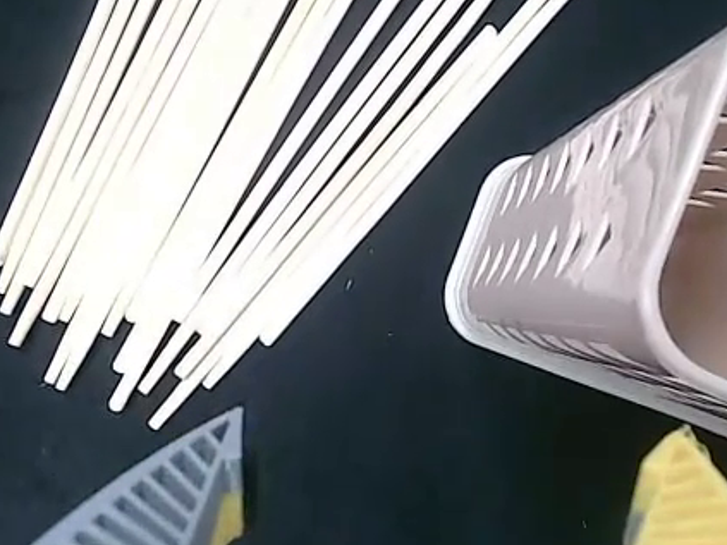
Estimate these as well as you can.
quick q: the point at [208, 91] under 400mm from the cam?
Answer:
Yes.
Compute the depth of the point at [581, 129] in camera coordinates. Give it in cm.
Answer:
It's about 22.3cm away.
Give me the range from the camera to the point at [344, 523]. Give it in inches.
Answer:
Looks like 11.5in.
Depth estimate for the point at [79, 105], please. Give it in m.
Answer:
I'd estimate 0.285m.
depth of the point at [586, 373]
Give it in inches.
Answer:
I'd estimate 11.9in.
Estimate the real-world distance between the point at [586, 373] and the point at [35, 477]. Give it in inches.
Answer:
About 8.3in, straight-line.
